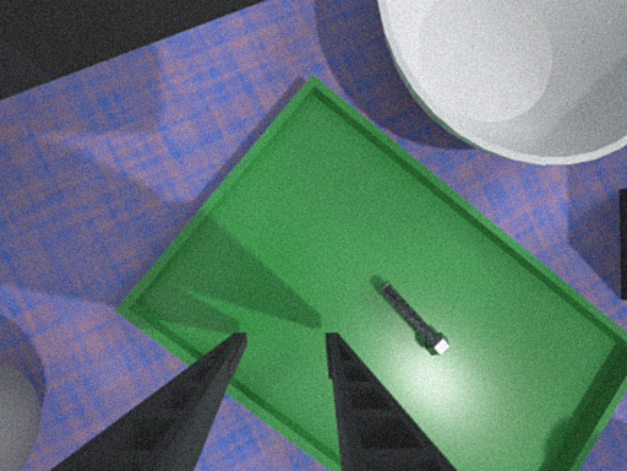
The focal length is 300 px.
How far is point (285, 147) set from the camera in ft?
0.453

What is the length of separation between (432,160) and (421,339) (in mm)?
87

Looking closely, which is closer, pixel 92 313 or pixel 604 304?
pixel 92 313

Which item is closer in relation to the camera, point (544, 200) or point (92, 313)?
point (92, 313)

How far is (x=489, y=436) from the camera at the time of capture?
14.1 cm

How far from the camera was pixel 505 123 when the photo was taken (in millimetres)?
148

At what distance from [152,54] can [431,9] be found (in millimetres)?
136

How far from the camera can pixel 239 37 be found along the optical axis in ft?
0.465

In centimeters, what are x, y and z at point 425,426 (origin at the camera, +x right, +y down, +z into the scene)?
(5.2, 8.8, 13.8)

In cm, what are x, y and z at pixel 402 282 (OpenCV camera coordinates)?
(4.2, 2.2, 14.0)

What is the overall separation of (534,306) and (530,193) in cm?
5.7

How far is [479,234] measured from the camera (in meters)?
0.146

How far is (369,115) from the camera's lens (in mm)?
146

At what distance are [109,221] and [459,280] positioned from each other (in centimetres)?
16.3

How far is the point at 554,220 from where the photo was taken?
15.4cm

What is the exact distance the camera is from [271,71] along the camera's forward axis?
0.142 metres
